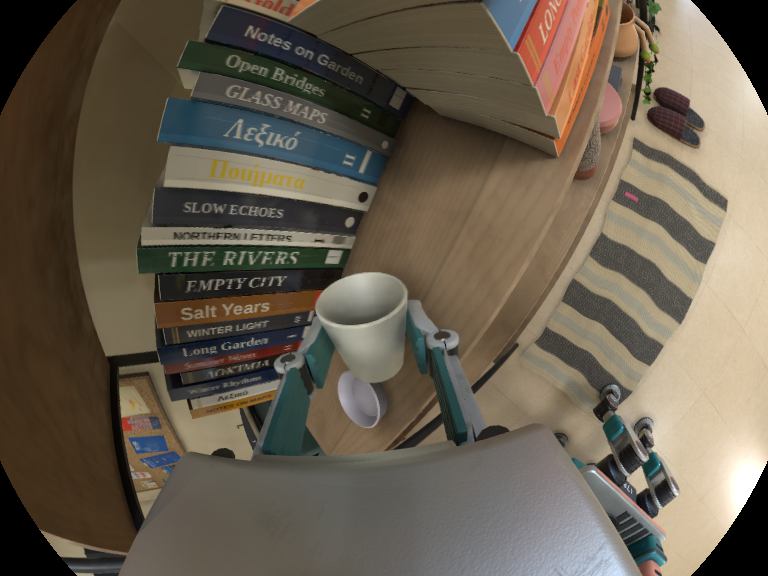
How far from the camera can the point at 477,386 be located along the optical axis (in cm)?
62.5

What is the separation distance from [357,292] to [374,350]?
53mm

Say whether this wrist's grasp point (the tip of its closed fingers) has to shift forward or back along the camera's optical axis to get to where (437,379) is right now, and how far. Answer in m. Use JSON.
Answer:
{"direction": "back", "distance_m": 0.064}

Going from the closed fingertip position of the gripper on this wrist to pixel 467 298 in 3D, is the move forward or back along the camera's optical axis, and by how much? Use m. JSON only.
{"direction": "forward", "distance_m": 0.023}

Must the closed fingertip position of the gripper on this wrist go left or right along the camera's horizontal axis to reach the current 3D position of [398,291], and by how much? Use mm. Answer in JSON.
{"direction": "right", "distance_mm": 20}

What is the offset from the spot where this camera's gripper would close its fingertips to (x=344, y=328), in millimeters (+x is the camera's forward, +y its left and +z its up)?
(-32, 11, 9)

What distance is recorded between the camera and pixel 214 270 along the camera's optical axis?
0.186 m

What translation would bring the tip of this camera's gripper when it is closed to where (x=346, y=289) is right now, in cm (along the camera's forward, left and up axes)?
(1.5, 1.7, 3.0)

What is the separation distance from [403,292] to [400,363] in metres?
0.057

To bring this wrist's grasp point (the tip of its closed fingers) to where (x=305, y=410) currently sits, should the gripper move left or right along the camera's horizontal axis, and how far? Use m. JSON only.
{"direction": "left", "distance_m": 0.028}

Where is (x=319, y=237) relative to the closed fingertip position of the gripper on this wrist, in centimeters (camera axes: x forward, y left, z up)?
(7.5, 5.4, 8.1)

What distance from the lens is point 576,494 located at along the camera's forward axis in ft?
0.080

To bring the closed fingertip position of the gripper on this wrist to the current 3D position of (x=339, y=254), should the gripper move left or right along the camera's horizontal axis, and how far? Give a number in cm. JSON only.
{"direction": "left", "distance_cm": 3.8}

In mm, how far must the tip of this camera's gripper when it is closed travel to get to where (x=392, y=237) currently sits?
109

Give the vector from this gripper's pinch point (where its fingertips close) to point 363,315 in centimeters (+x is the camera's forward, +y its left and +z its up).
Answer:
(2.8, 0.5, 0.9)

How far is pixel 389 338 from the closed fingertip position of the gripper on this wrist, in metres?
0.024

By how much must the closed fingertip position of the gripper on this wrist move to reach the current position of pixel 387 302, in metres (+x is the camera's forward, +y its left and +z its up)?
(0.018, -0.013, 0.020)

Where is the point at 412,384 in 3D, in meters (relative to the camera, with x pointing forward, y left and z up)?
(0.235, -0.028, -0.094)

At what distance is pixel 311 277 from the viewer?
26.8 cm
